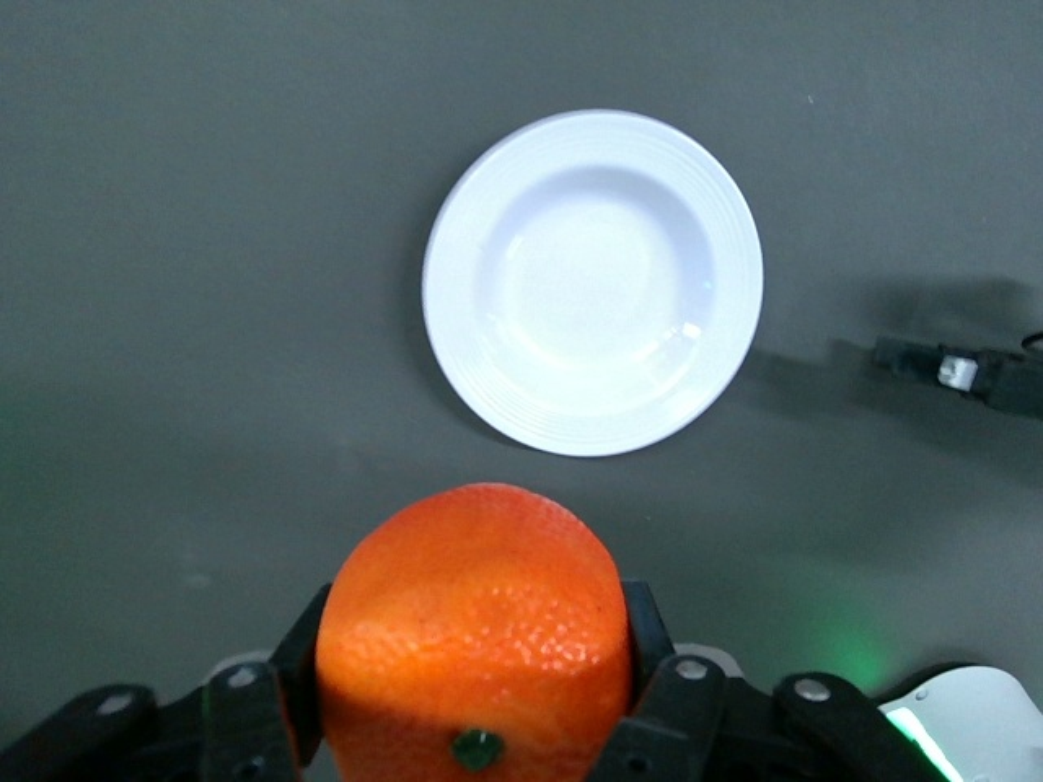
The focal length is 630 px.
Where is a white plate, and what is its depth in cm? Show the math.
Position in the image: (595, 277)
Endpoints: (592, 111), (592, 455)
Span in pixels = 455 − 111 = 344 px
Real span ≈ 22.3 cm
Depth = focal length × real span ÷ span in pixels = 630 × 22.3 ÷ 344 = 40.8 cm
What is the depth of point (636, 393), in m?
0.443
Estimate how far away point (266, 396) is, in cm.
44.0
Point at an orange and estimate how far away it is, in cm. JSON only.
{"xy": [473, 655], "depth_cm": 10.7}
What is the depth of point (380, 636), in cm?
11.0
